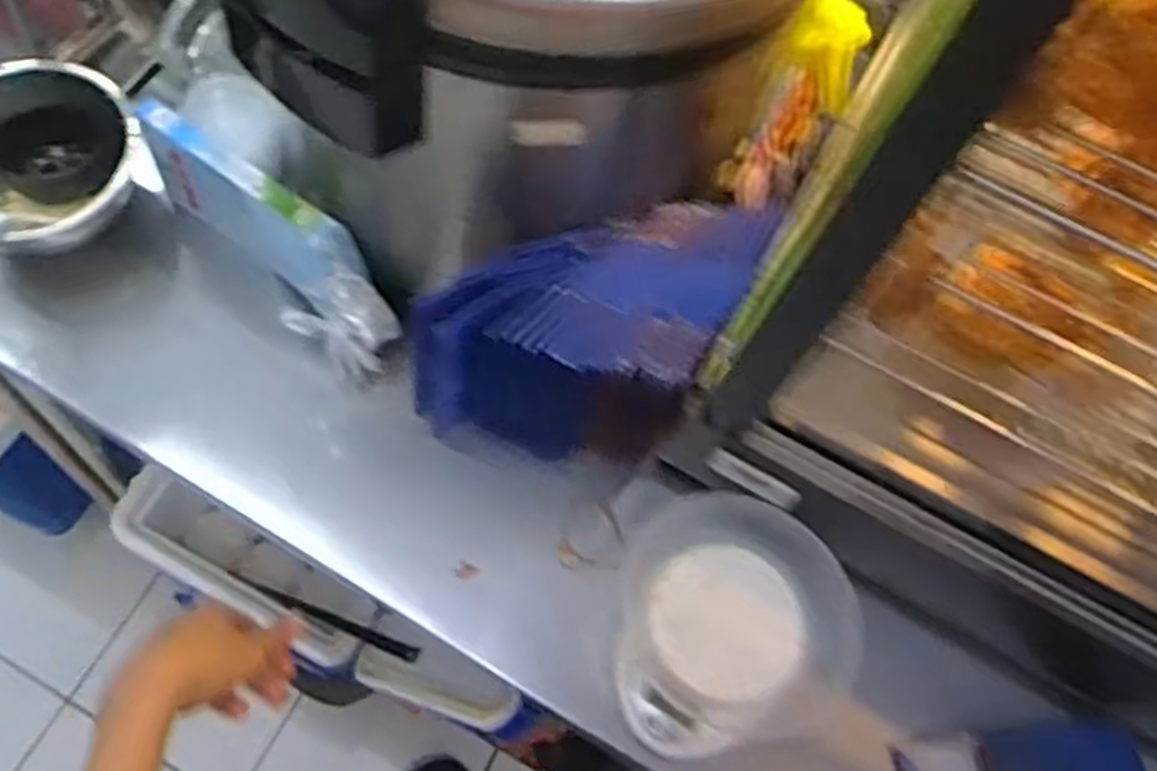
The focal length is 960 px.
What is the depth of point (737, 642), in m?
0.64
